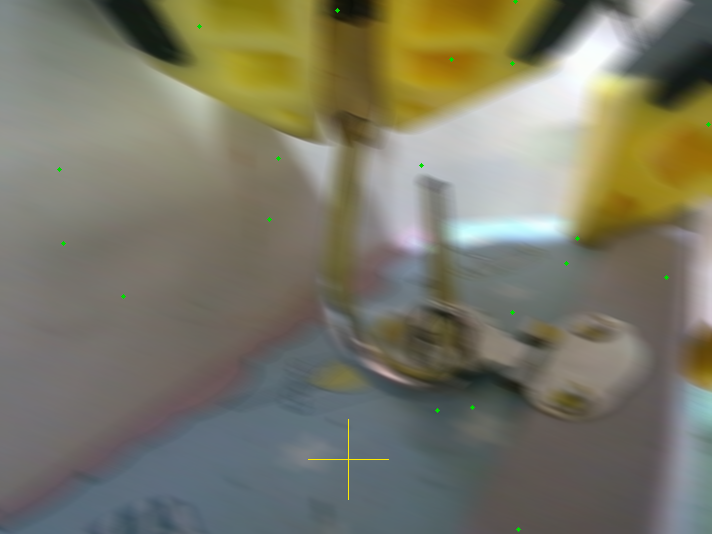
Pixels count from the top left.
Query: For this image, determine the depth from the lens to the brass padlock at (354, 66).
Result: Roughly 79 millimeters.
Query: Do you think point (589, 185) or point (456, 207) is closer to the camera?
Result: Point (589, 185).
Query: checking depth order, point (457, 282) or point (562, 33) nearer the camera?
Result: Point (562, 33).
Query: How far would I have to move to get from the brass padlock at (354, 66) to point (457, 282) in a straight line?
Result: Roughly 51 millimeters.
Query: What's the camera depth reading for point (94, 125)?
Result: Roughly 70 millimeters.
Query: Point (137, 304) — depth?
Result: Roughly 75 millimeters.
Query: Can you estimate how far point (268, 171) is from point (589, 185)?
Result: Roughly 72 millimeters.
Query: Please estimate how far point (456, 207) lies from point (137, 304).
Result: Roughly 124 millimeters.
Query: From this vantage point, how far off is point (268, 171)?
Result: Roughly 98 millimeters.
